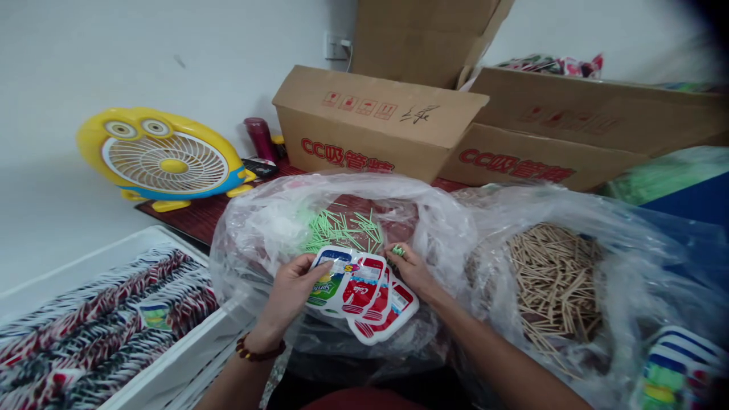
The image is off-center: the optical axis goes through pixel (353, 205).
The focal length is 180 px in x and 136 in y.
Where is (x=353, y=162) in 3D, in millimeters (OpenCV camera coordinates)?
(1, -156, 485)

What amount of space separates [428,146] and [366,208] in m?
0.27

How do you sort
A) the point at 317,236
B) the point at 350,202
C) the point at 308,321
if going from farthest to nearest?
the point at 350,202 → the point at 317,236 → the point at 308,321

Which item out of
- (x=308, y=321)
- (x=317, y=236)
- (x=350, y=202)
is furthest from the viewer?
(x=350, y=202)

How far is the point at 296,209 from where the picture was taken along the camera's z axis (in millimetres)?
395

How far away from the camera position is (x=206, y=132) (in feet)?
1.25

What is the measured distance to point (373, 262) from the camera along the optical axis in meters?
0.31

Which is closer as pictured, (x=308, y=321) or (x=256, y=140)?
(x=308, y=321)

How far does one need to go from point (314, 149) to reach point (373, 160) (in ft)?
0.63

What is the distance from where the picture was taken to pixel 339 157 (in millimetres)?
495

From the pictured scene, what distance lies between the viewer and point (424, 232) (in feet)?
1.34

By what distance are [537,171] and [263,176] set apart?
0.86m

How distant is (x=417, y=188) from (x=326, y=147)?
0.30 meters

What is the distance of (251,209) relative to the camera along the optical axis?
35.6 cm

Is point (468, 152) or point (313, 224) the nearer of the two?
point (313, 224)

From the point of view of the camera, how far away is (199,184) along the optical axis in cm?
44.7

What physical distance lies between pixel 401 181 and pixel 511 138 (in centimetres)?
41.4

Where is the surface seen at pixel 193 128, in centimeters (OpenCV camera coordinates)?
(-32.4, -20.9, 36.3)

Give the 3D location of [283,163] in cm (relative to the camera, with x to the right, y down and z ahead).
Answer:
(-26.5, -21.8, 68.1)

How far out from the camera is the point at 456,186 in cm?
67.7

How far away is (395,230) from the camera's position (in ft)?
1.58

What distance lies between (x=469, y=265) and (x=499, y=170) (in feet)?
1.50
